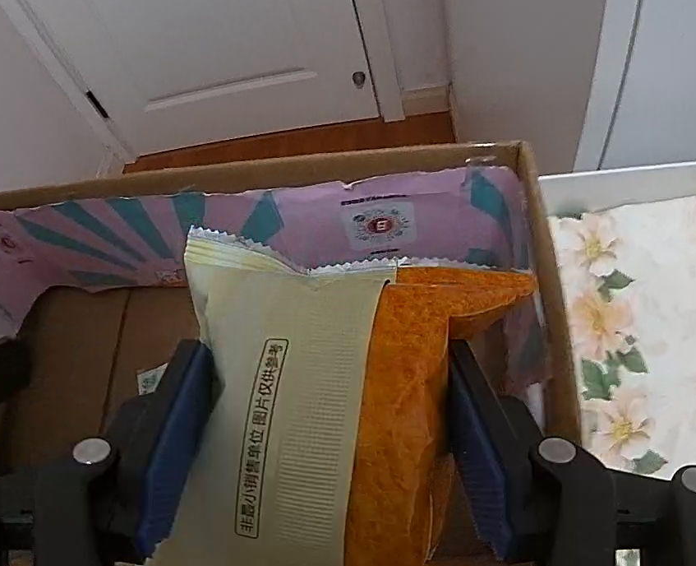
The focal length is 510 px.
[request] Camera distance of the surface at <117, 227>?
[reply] From the look of it, the surface at <117, 227> is 230 millimetres from the camera.
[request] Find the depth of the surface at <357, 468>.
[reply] The surface at <357, 468> appears at a camera distance of 95 millimetres.
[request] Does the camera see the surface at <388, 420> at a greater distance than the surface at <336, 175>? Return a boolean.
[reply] false
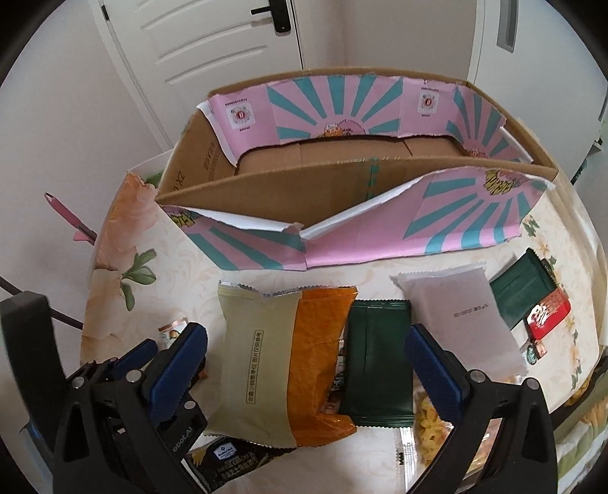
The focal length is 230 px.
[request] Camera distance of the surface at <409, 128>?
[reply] From the look of it, the surface at <409, 128> is 237 millimetres from the camera.
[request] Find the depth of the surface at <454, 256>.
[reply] The surface at <454, 256> appears at a camera distance of 183 millimetres.
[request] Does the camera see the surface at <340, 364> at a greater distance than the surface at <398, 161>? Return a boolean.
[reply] true
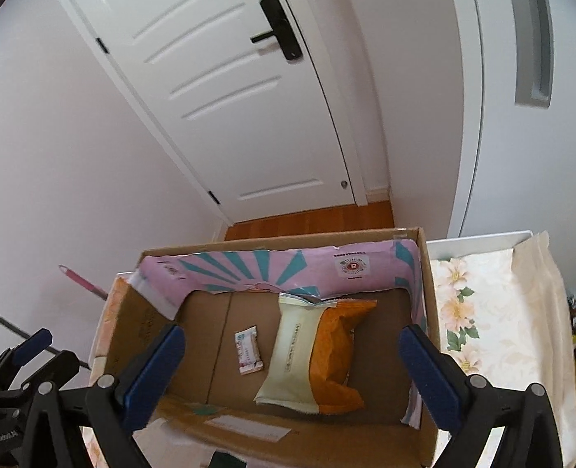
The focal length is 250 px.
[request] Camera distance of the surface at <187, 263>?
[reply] From the look of it, the surface at <187, 263> is 272 millimetres from the camera.
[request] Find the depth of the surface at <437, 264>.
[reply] The surface at <437, 264> appears at a camera distance of 241 millimetres.
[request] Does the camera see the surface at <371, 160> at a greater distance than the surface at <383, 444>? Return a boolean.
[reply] true
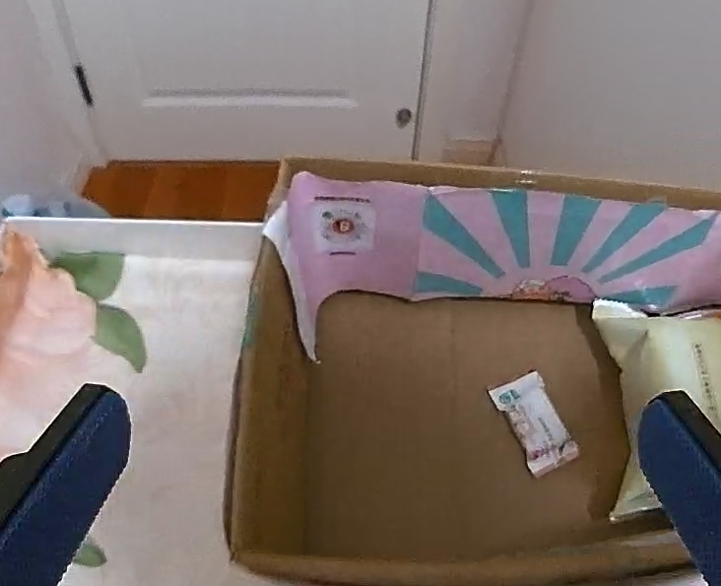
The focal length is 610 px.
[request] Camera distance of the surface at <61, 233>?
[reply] From the look of it, the surface at <61, 233> is 331 millimetres from the camera.
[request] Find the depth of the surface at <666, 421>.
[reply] The surface at <666, 421> appears at a camera distance of 98 millimetres.
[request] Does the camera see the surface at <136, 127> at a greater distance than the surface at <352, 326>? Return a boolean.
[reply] true
